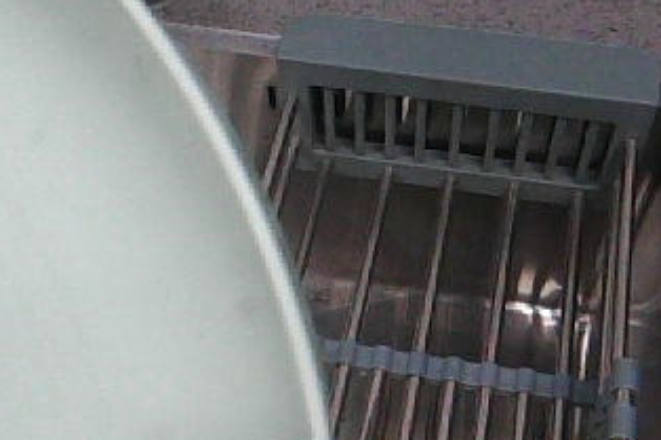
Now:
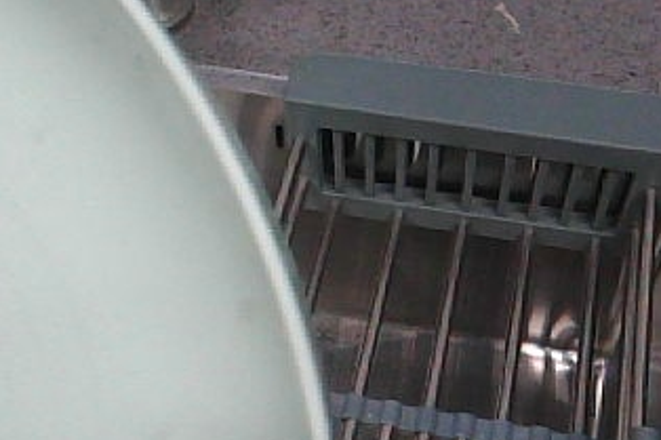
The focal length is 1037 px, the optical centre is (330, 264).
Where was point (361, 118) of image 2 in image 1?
[350, 75]
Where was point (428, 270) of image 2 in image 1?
[417, 224]
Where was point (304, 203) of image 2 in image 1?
[295, 162]
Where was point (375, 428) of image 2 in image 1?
[368, 373]
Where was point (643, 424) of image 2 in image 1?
[624, 355]
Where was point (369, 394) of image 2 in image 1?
[361, 340]
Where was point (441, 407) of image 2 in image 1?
[431, 351]
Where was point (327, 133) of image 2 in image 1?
[318, 91]
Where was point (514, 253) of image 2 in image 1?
[500, 208]
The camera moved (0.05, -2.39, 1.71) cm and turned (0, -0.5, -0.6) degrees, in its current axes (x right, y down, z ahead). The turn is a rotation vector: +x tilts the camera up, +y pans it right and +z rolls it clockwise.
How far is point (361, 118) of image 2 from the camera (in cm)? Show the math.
Same point in image 1: (350, 75)
Lens distortion: small
Corrected for the turn = (350, 75) rotated by (0, 0.5, 0.6) degrees = (361, 75)
Shift in y = 75 - 118 = -43 px
Pixels from centre = 75 - 264 = -189 px
Depth = (focal length * move down - pixels from centre * move ahead) / shift = (1037 * (-2.39) - (-189) * 1.71) / (-43) = (-2478.43 - (-323.19)) / (-43) = -2155.24 / (-43) = 50.1 cm
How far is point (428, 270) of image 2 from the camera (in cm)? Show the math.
Same point in image 1: (417, 224)
Lens distortion: small
Corrected for the turn = (417, 224) rotated by (0, 0.5, 0.6) degrees = (427, 225)
Shift in y = 225 - 270 = -45 px
Pixels from centre = 225 - 264 = -39 px
Depth = (focal length * move down - pixels from centre * move ahead) / shift = (1037 * (-2.39) - (-39) * 1.71) / (-45) = (-2478.43 - (-66.69)) / (-45) = -2411.74 / (-45) = 53.6 cm
